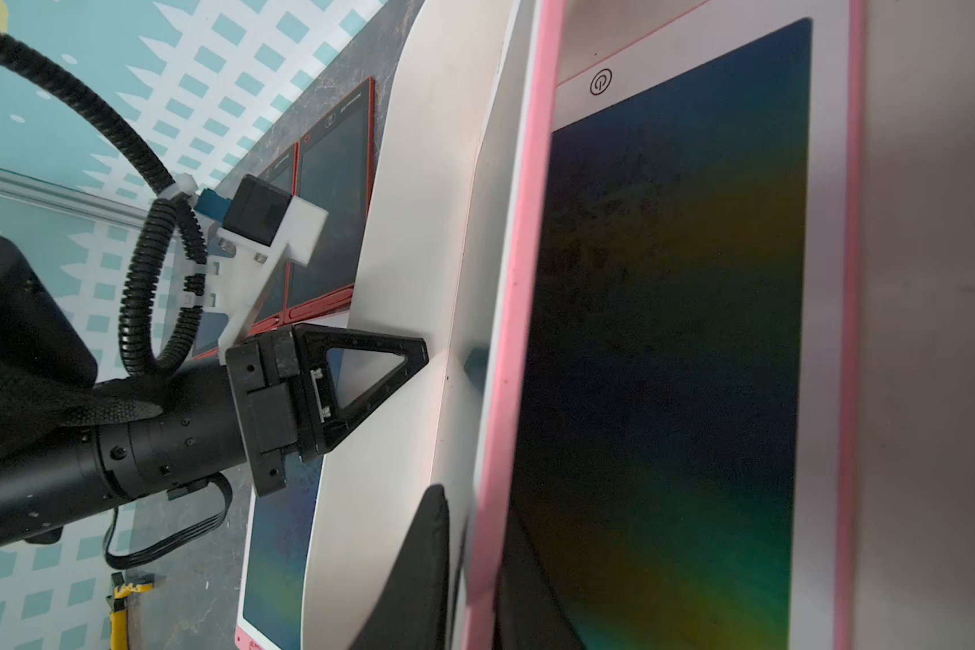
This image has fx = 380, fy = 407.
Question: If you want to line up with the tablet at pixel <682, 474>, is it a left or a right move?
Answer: Right.

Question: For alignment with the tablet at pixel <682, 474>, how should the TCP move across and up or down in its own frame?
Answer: Right: 0.091 m, down: 0.050 m.

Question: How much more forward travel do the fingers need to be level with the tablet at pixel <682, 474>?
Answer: 0.054 m.

